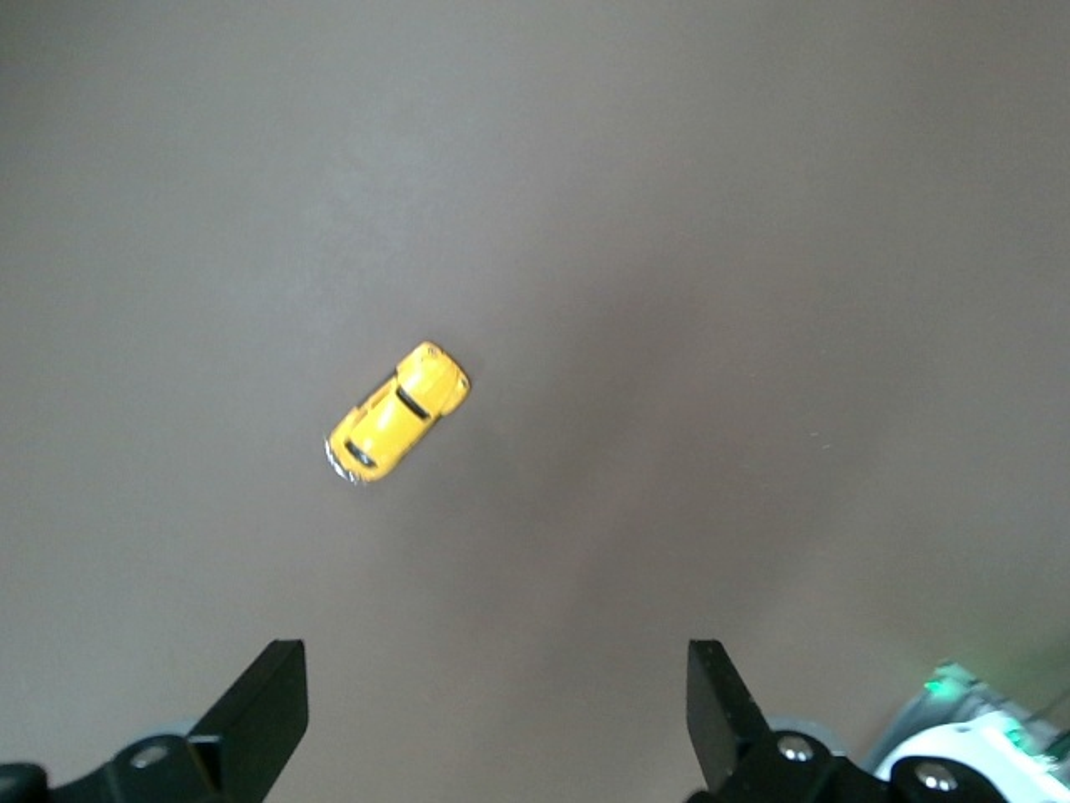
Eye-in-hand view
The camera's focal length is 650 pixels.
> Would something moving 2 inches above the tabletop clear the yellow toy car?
yes
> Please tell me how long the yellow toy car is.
4.6 inches
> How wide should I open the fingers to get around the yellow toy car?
1.7 inches
